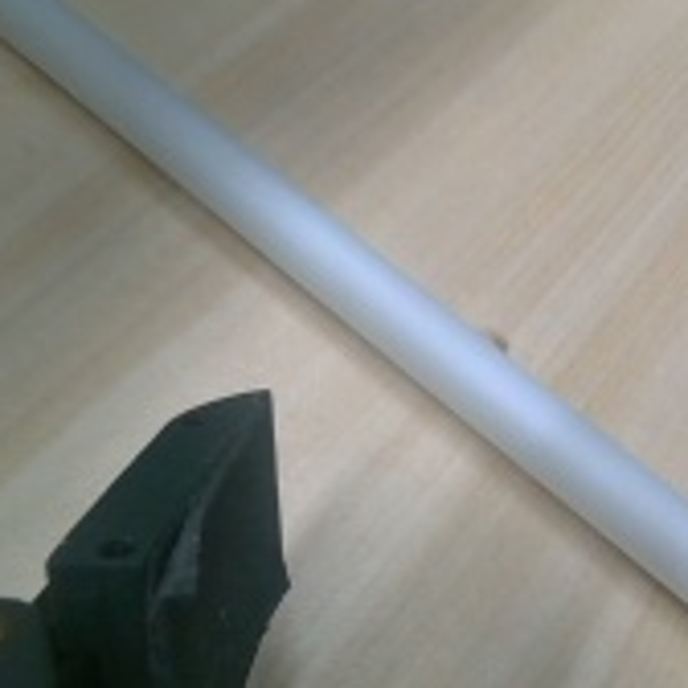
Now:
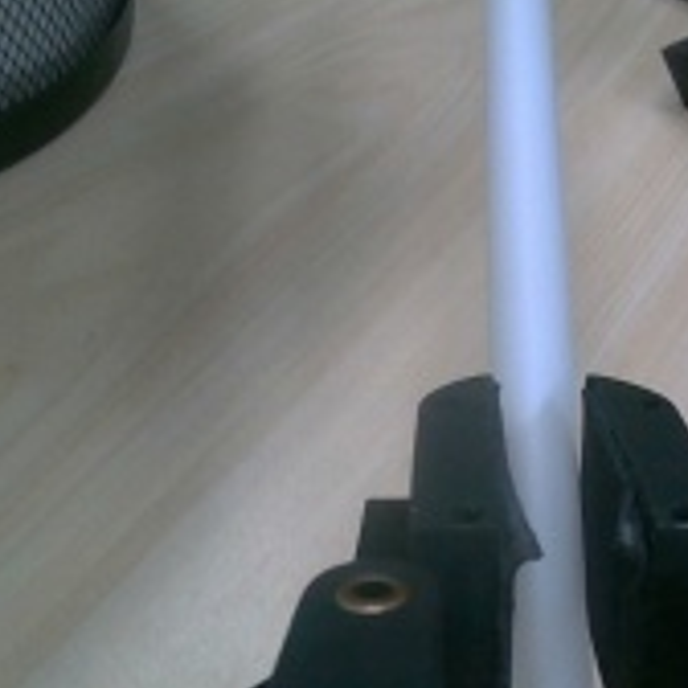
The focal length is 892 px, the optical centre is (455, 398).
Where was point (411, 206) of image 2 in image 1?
[437, 27]
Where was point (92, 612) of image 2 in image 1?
[2, 484]
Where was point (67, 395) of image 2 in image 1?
out of view
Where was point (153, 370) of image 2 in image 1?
[103, 196]
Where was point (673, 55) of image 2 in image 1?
out of view
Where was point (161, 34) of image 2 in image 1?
out of view
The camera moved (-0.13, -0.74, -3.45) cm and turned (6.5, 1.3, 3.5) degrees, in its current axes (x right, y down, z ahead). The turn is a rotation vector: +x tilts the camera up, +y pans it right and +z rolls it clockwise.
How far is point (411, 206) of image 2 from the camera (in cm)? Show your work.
In image 1: (437, 27)
Lens distortion: small
With the camera's turn undone = (437, 27) rotated by (-6.5, -1.3, -3.5) degrees = (399, 143)
Disparity in y = 143 - 206 = -63 px
Pixels from centre = 143 - 398 = -255 px
Depth = (focal length * move down - pixels from centre * move ahead) / disparity = (892 * (-0.74) - (-255) * (-3.45)) / (-63) = (-660.08 - 879.75) / (-63) = -1539.83 / (-63) = 24.4 cm
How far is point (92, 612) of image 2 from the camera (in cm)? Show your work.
In image 1: (2, 484)
Lens distortion: small
With the camera's turn undone = (2, 484) rotated by (-6.5, -1.3, -3.5) degrees = (-24, 619)
Disparity in x = -24 - 92 = -116 px
Pixels from centre = -24 - 455 = -479 px
Depth = (focal length * move right - pixels from centre * move ahead) / disparity = (892 * (-0.13) - (-479) * (-3.45)) / (-116) = (-115.96 - 1652.55) / (-116) = -1768.51 / (-116) = 15.2 cm
